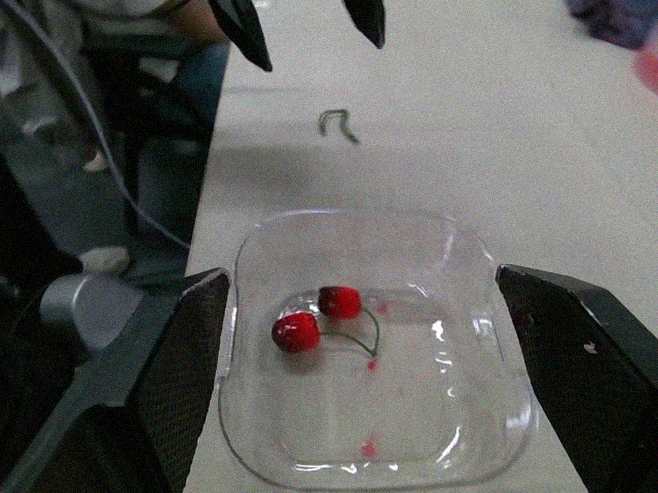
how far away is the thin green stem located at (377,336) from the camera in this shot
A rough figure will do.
11 inches

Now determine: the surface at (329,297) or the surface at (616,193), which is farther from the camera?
the surface at (616,193)

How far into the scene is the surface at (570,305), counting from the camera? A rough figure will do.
3 inches

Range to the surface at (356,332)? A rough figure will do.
12 inches

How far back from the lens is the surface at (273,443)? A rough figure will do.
10 inches

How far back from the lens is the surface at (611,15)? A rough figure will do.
21 inches

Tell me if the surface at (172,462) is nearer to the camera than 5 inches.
yes

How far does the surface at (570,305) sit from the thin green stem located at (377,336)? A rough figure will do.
9 inches

